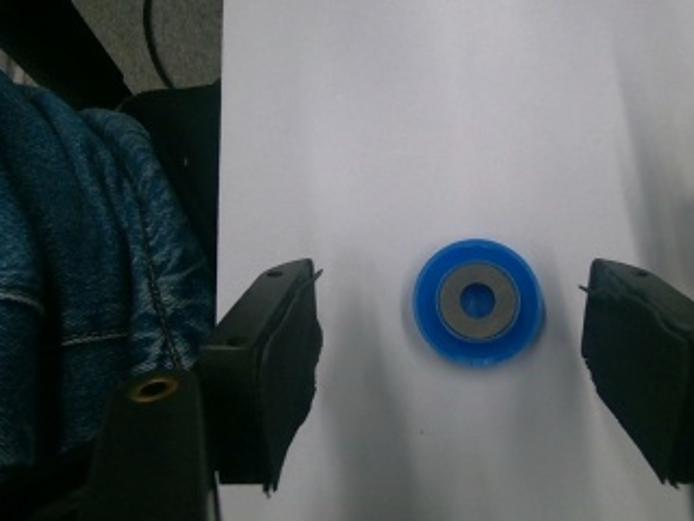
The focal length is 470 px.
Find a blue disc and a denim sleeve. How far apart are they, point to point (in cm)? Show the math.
Blue disc: pixel (478, 305), depth ≈ 10.7 cm
Denim sleeve: pixel (83, 298), depth ≈ 16.3 cm
Difference across the image ≈ 12.9 cm
Depth difference = 16.3 − 10.7 = 5.6 cm
Straight-line distance = √(difference across the image² + depth difference²) = √(12.9² + 5.6²) = 14.1 cm
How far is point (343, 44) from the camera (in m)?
0.13
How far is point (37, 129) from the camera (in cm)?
20.5
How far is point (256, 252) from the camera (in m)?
0.12
